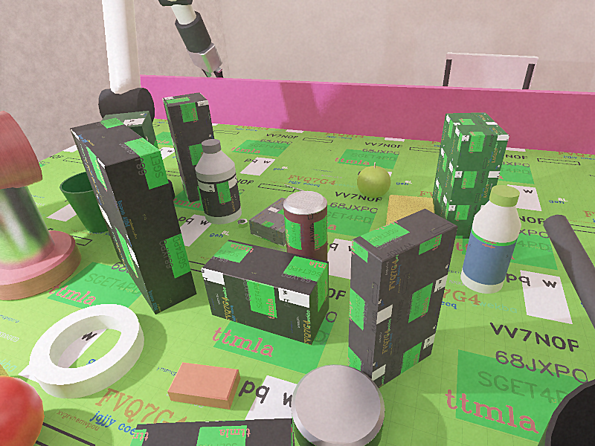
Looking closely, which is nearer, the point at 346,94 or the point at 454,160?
the point at 454,160

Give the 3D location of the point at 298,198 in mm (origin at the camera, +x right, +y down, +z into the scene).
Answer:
(1, -29, 471)

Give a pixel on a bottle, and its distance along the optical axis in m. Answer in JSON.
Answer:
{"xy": [218, 184], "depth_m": 0.640}

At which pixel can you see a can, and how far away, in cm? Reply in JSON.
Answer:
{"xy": [306, 224], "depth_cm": 45.6}

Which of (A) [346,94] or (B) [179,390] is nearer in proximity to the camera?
(B) [179,390]

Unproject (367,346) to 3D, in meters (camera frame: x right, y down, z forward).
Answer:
(0.066, 0.117, 0.369)

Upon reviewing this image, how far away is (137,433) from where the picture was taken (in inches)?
12.10

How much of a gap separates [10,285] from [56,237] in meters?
0.103

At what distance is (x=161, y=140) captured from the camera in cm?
105.1

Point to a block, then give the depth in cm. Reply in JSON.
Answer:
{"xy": [204, 385], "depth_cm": 39.4}

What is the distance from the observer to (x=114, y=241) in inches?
22.37

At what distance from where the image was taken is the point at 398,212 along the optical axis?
609mm

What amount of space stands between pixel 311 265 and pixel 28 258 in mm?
402

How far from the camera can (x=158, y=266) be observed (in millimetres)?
477

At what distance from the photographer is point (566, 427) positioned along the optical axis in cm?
29.4

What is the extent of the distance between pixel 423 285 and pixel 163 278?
0.313 m

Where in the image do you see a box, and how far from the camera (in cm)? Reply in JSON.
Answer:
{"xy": [467, 167], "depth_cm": 54.6}

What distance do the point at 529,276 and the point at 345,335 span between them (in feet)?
0.900

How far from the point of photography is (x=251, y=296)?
1.468 ft

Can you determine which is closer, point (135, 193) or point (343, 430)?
point (343, 430)

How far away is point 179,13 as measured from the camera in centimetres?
93.5
